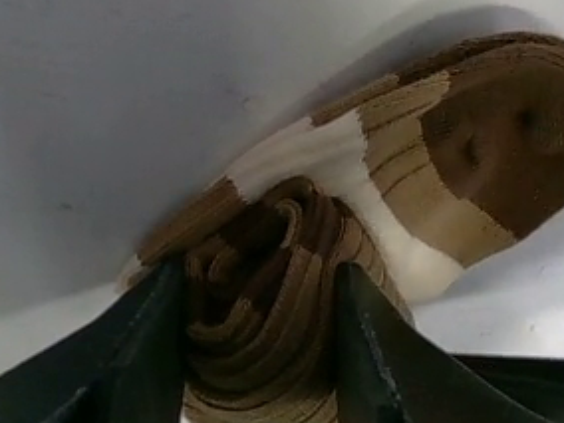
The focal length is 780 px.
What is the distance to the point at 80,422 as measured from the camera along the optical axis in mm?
76

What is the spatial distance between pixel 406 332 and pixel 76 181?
0.199 ft

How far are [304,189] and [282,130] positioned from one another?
0.041 ft

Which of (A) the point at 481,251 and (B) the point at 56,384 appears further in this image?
(A) the point at 481,251

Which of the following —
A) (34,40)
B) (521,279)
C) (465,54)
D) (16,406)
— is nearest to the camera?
(16,406)

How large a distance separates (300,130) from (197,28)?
32 millimetres

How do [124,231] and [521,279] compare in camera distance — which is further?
[521,279]

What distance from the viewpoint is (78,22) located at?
0.11 metres

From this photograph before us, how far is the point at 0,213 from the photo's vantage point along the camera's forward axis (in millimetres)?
127

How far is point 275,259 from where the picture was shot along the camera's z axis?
145mm

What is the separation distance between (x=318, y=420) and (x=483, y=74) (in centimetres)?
7.1

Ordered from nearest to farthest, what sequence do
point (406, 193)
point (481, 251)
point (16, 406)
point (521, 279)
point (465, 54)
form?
point (16, 406), point (465, 54), point (406, 193), point (481, 251), point (521, 279)

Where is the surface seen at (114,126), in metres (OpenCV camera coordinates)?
(-0.027, -0.014, 0.126)

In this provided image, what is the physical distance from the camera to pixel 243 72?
0.13 metres

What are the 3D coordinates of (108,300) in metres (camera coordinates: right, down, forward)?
(-0.034, 0.018, 0.155)

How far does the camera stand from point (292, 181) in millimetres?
149

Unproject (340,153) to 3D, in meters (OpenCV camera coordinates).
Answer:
(0.011, -0.011, 0.148)

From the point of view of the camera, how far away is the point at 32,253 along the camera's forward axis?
137mm

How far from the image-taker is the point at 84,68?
116 mm

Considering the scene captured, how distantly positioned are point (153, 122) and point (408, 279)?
78mm

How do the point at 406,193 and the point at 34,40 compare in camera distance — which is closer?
the point at 34,40

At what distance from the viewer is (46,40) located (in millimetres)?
109
